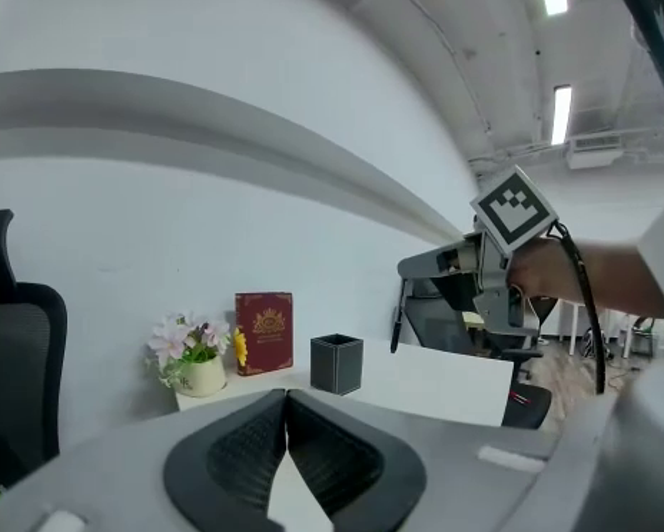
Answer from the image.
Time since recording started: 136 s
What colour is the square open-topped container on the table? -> It is black or dark grey with light stitching along its edges.
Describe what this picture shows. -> A gripper camera looks over a table against a wall with a pot of flowers, an upright book and an open-topped square container on it, while a person's arm and another gripper device with a patterned marker appear on the right.
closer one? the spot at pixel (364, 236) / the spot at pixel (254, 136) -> the spot at pixel (254, 136)
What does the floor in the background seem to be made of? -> Wood or wood-look planks
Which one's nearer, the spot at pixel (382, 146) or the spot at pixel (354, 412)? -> the spot at pixel (354, 412)
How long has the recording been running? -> It has been running for 136 seconds.
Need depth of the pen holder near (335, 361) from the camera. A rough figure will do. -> 0.42 m
